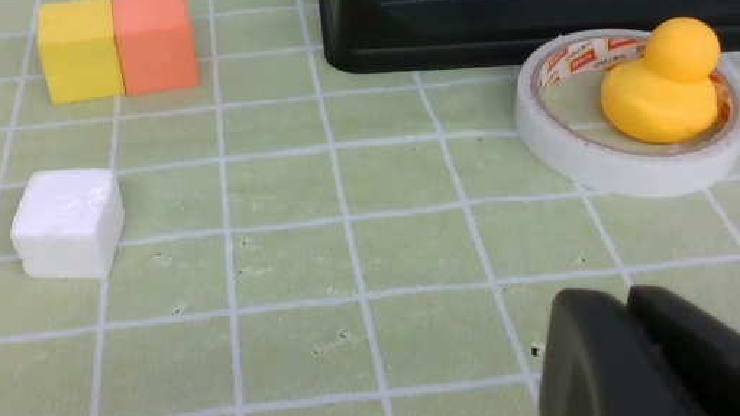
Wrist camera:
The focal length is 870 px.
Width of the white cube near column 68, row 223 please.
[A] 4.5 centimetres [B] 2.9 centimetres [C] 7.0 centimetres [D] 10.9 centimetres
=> A
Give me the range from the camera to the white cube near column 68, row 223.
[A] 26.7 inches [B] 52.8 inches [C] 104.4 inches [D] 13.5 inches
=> D
